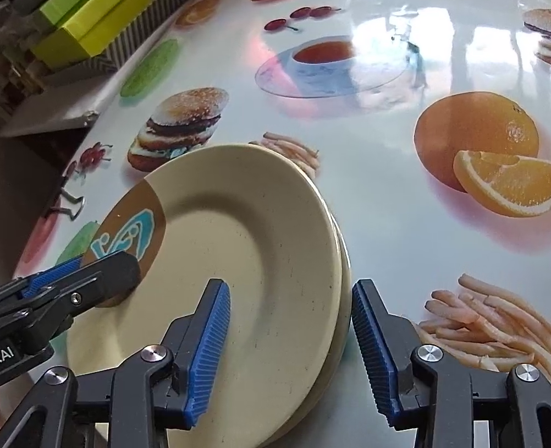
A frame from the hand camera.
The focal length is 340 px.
Question: Calculate the distance from the plates at x=244, y=267 to the point at x=24, y=345.
Answer: approx. 0.093m

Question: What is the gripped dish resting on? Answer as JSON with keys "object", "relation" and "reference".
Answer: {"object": "dish", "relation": "on", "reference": "table surface printed with food pictures"}

Question: Please report the distance between the lens and the plates at x=244, y=267.
Answer: approx. 0.136m

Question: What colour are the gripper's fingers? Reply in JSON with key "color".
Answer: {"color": "black"}

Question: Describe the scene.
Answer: A robot gripper is at a round cream dish with a brown patch and light blue design near its rim, and a second rim shows just behind it. The dish is tilted up on a shiny white surface printed with pictures of food, including burgers, oranges, cherries and a cup of tea. Something yellow-green is partly visible in the top left corner.

